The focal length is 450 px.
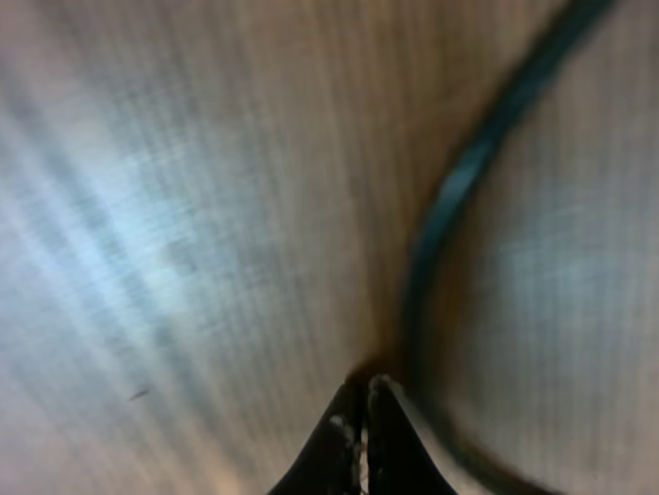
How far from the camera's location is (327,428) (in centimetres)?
7.2

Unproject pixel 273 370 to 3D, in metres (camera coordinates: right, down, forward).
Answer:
(-0.011, 0.025, 0.093)

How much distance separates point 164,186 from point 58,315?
3.7cm

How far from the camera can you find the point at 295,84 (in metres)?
0.072

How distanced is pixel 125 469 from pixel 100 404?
0.77 inches

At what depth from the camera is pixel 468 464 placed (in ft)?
0.322

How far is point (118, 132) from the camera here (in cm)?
7.8

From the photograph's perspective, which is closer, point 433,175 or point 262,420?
point 433,175

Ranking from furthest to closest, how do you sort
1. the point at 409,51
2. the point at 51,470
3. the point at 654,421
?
the point at 51,470
the point at 654,421
the point at 409,51

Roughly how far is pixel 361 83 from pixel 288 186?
0.069ft

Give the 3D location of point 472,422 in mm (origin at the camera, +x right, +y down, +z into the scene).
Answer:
(31, 38, 94)

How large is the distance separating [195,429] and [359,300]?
4.9 centimetres

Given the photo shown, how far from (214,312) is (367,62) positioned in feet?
0.178

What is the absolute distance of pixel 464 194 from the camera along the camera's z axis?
0.075m

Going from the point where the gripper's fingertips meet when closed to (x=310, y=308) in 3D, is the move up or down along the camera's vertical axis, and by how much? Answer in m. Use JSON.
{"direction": "up", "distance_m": 0.022}

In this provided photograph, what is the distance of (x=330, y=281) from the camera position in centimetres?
8.4

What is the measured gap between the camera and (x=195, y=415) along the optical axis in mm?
100

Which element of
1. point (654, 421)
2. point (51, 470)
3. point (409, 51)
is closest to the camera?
point (409, 51)

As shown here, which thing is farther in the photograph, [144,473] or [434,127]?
[144,473]

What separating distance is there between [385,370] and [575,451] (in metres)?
0.048

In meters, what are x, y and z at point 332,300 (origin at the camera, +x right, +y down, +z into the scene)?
(0.001, 0.010, 0.086)

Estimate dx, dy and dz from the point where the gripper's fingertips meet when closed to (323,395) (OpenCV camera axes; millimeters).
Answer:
(-9, -3, 0)

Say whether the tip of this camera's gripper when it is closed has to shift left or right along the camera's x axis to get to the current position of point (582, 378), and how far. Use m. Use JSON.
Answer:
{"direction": "right", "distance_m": 0.044}

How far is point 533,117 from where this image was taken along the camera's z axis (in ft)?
0.228

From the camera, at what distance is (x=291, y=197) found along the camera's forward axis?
79 millimetres

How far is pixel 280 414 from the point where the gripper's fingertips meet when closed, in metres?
0.019
